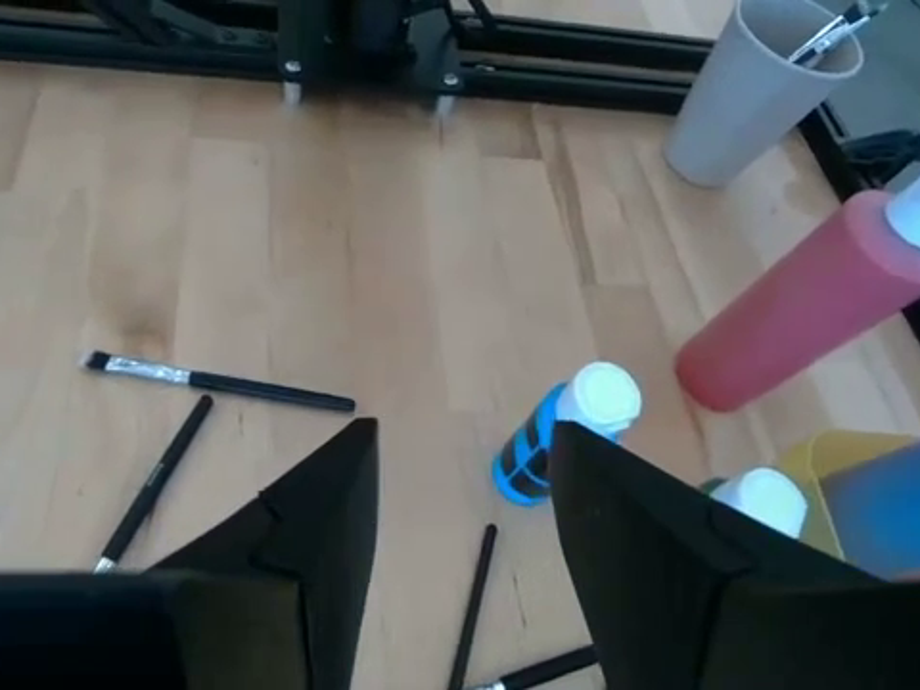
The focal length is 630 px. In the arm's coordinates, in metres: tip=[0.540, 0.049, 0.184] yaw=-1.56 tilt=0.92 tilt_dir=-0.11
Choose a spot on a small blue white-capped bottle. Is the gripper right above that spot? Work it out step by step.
Small blue white-capped bottle: pixel (528, 457)
Where the gripper would land: (367, 611)
Gap right in the image ~ 0.064 m
Gap up in the image ~ 0.058 m
Image right, in the arm's axes = (cos(yaw), sin(yaw)) = (cos(-1.56), sin(-1.56)) = (0.011, -1.000)
Image up, in the arm's axes = (-sin(yaw), cos(yaw)) = (1.000, 0.011)
Move = gap right * image right + gap up * image up = 0.064 * (0.011, -1.000) + 0.058 * (1.000, 0.011) = (0.059, -0.063) m
New position = tip + move = (0.540, 0.049) + (0.059, -0.063) = (0.599, -0.014) m
Length of the move = sqrt(0.059**2 + (-0.063)**2) = 0.086 m
Lined up (within 0.02 m)? 0.086 >= 0.02, so no
